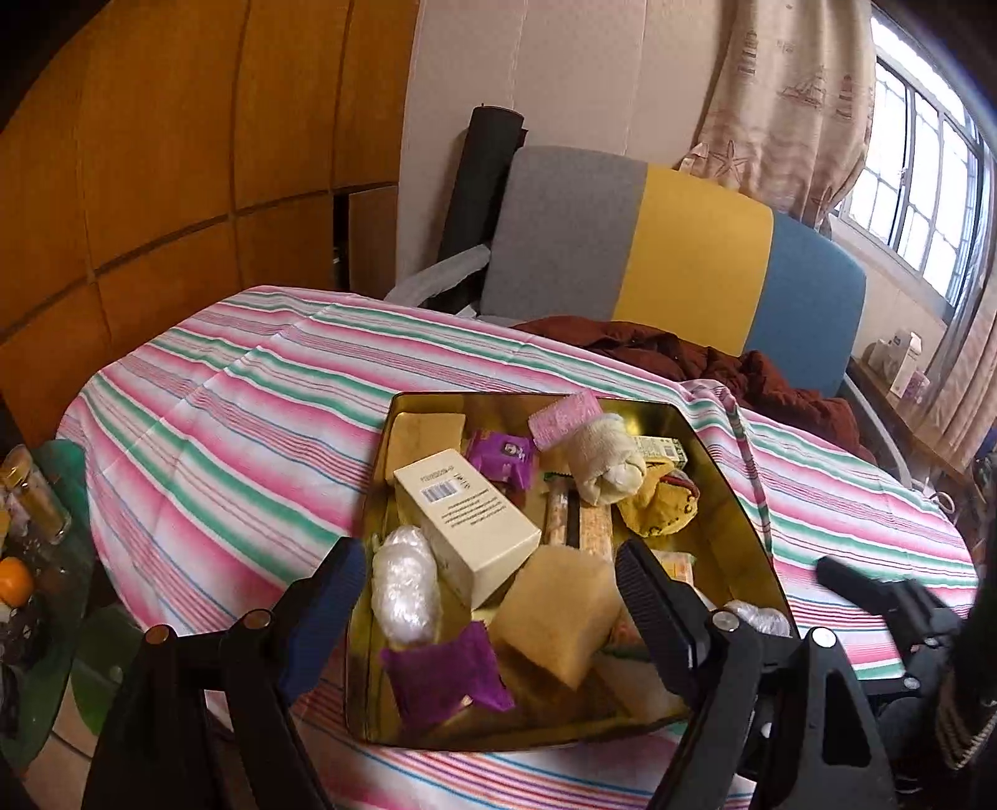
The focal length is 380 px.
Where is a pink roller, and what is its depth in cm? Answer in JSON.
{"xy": [559, 420], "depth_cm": 32.2}
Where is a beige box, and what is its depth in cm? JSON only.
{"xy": [479, 535], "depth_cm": 21.9}
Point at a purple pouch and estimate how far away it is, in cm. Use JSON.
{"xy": [434, 681], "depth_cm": 16.9}
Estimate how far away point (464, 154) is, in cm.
98.8
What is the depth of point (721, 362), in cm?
78.9
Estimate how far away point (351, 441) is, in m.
0.350
